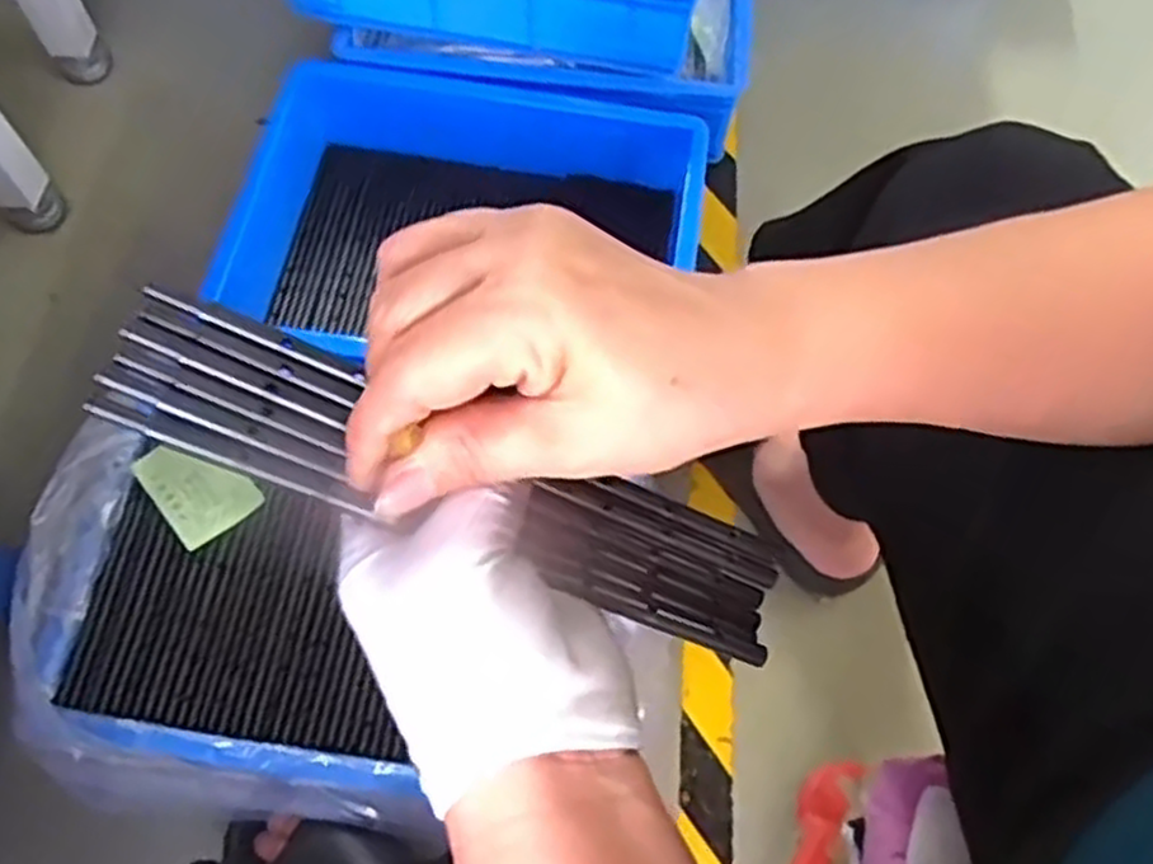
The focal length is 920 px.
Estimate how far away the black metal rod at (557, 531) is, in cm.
28.7
